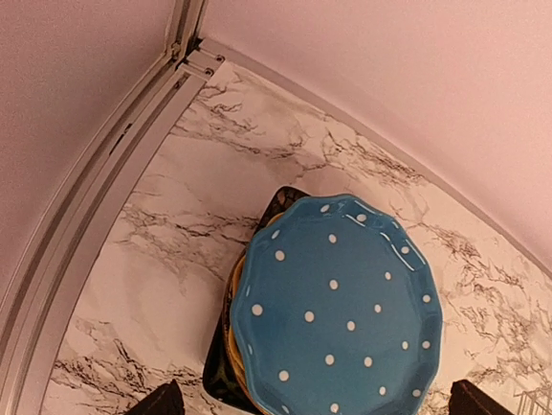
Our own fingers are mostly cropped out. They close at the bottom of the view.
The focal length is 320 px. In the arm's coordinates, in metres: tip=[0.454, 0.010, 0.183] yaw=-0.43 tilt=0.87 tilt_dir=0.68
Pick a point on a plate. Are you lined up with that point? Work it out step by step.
Plate: at (337, 313)
Spot straight below the gripper: (222, 370)
Offset right in the picture ≈ 0.080 m
Offset up in the picture ≈ 0.044 m
Picture right, in the arm's axes = (cos(yaw), sin(yaw)) = (cos(-0.43), sin(-0.43)) = (0.909, -0.417)
Picture up, in the arm's axes = (-sin(yaw), cos(yaw)) = (0.417, 0.909)
Move = offset right × picture right + offset up × picture up = 0.080 × (0.909, -0.417) + 0.044 × (0.417, 0.909) = (0.091, 0.007) m
Goal = tip + move = (0.454, 0.010) + (0.091, 0.007) = (0.545, 0.017) m
Distance to move = √(0.091² + 0.007²) = 0.091 m
Lined up (within 0.02 m)? 0.091 ≥ 0.02, so no
